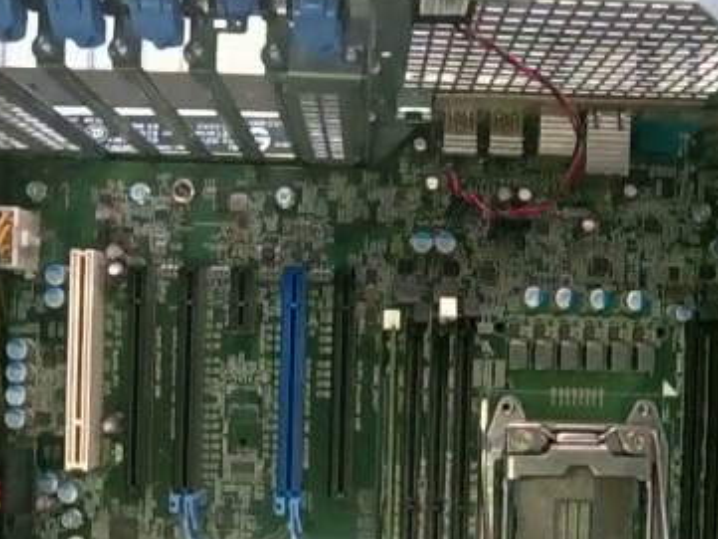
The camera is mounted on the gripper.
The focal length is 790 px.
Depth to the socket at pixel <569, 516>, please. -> Roughly 311 millimeters.
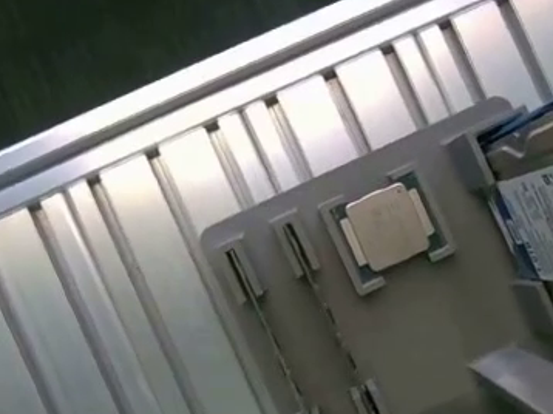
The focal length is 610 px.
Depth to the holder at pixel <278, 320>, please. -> Roughly 363 millimeters.
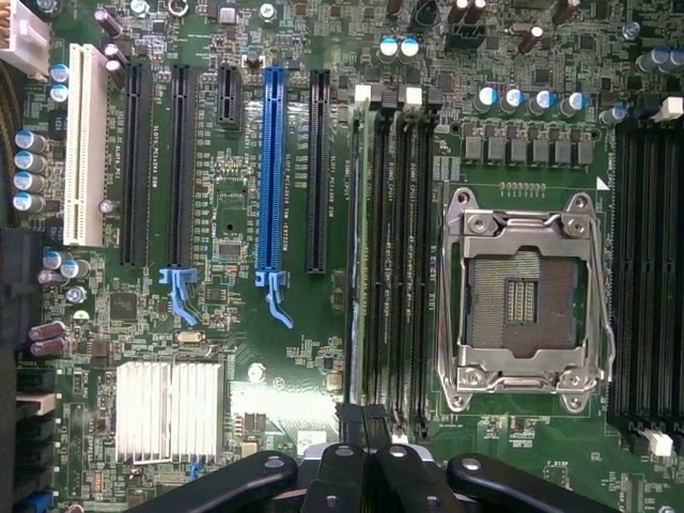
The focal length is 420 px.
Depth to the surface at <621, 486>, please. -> Roughly 199 millimeters.
